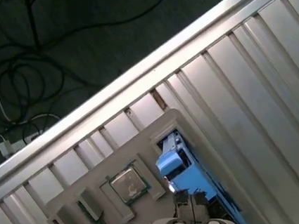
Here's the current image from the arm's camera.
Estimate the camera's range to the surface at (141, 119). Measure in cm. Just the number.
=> 34.6
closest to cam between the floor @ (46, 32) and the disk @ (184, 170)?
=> disk
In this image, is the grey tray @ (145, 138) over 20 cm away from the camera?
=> Yes.
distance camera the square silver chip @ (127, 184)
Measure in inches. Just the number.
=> 13.1
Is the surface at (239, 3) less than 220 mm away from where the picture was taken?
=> No.
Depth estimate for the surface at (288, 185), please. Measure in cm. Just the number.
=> 33.8
